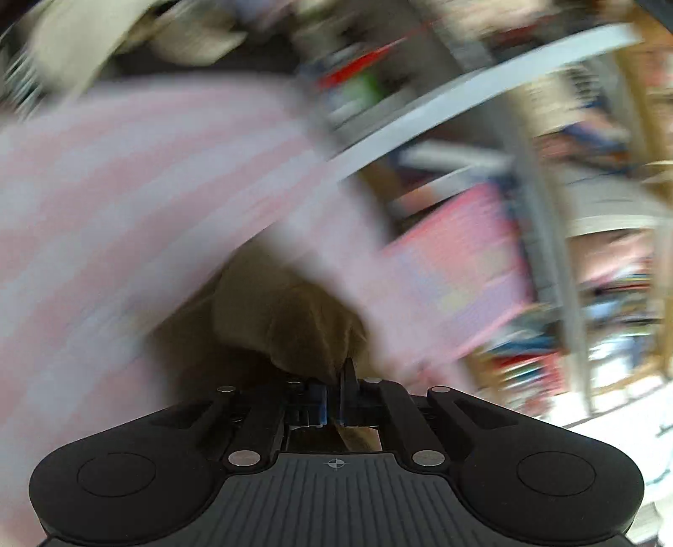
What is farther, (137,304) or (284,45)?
(284,45)

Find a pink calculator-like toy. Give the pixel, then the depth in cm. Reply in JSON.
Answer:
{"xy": [458, 269], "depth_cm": 55.6}

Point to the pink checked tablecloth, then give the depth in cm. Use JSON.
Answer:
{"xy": [126, 202], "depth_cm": 17.6}

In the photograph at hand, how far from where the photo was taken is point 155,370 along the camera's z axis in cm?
16.1

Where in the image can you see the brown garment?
(290,319)

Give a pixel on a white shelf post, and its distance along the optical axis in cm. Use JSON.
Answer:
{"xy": [441, 113], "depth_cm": 41.4}

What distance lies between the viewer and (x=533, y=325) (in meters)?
0.673

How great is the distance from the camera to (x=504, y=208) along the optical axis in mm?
551

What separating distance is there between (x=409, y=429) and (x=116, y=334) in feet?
0.539

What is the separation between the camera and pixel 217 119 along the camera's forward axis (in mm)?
284

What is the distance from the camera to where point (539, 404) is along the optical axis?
0.742 m

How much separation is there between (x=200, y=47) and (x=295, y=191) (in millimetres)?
209

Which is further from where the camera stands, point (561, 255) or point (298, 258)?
point (561, 255)

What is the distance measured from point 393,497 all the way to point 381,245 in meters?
0.484

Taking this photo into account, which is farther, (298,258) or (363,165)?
(363,165)

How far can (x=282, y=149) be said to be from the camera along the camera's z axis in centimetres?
37.2

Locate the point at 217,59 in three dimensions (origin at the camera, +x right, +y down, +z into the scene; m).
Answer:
(-0.134, -0.259, 0.264)

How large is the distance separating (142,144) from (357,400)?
24.4cm

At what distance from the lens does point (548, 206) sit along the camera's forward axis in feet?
1.731

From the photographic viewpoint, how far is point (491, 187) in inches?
21.07

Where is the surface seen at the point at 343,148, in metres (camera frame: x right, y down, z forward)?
(0.010, -0.245, 0.507)
